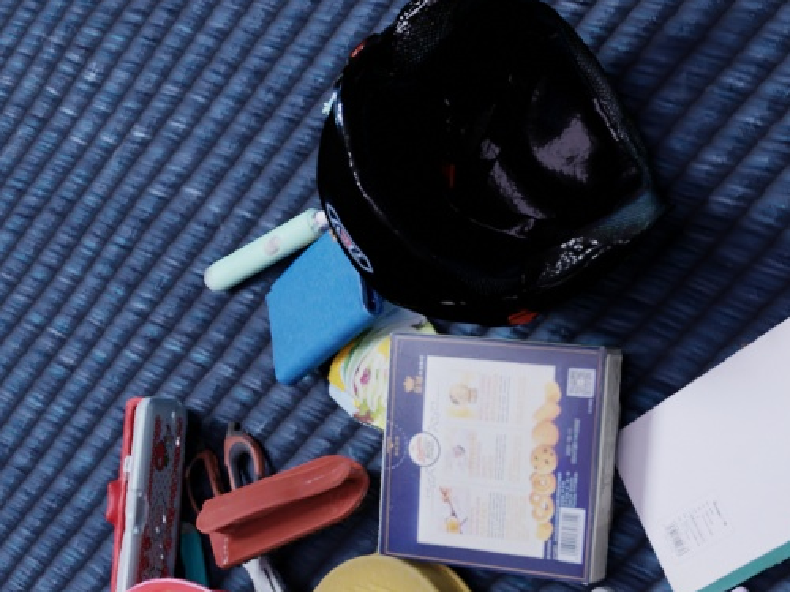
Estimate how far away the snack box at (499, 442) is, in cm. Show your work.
Edges: (501, 339), (501, 572)
Actual span across the line of sight ≈ 18.2 cm
Apparent span = 572 - 339 = 233 px
Focal length ≈ 1450 px
Distance = focal length × actual span / apparent span = 1450 × 18.2 / 233 = 113.3 cm
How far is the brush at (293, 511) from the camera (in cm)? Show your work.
Edges: (208, 539), (367, 474)
Actual span across the line of sight ≈ 14.5 cm
Apparent span = √((367 - 208)² + (539 - 474)²) = 172 px
Distance = focal length × actual span / apparent span = 1450 × 14.5 / 172 = 122.2 cm
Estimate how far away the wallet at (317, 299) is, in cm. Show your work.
Edges: (276, 379), (377, 298)
Actual span across the line of sight ≈ 11.0 cm
Apparent span = √((377 - 276)² + (379 - 298)²) = 129 px
Distance = focal length × actual span / apparent span = 1450 × 11.0 / 129 = 123.6 cm
